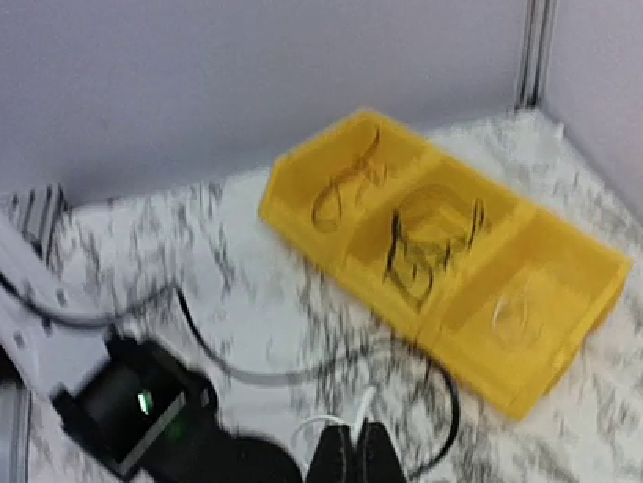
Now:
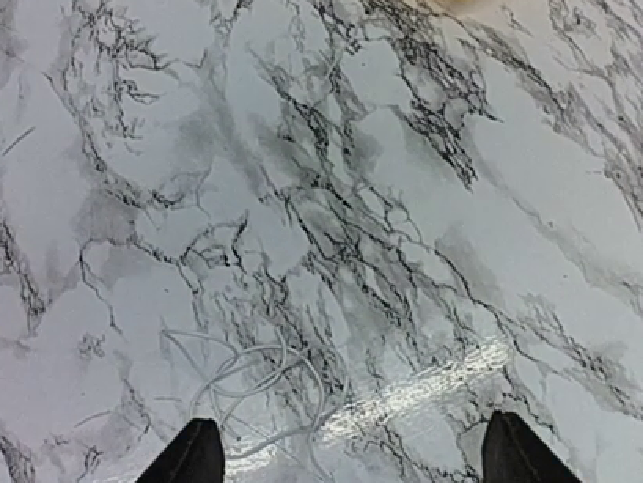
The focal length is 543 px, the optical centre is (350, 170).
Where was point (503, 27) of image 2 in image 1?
[553, 436]
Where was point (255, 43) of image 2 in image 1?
hidden
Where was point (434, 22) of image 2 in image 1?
[492, 439]
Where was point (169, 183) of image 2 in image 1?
out of view
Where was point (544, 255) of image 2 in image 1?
out of view
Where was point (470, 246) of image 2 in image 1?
out of view
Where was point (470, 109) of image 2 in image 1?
out of view
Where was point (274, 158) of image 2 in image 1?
out of view
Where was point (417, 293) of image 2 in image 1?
out of view
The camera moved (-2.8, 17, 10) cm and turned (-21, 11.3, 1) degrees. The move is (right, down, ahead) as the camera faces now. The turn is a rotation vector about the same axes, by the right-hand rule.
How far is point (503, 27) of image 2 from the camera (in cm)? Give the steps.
In image 1: (553, 436)
Lens distortion: too large to triangulate
Depth by eye ≈ 39.1 cm
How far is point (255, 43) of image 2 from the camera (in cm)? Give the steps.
In image 1: hidden, so can't triangulate
Depth by eye ≈ 36.4 cm
